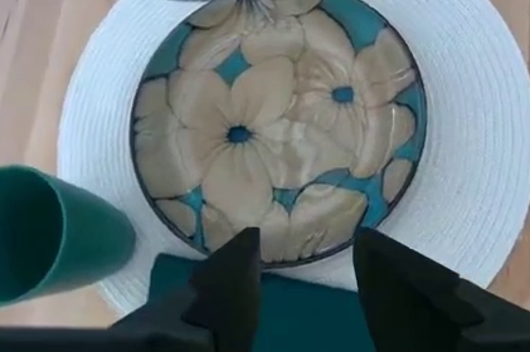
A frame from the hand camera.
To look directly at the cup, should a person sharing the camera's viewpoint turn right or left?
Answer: left
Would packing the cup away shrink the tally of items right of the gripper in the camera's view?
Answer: no
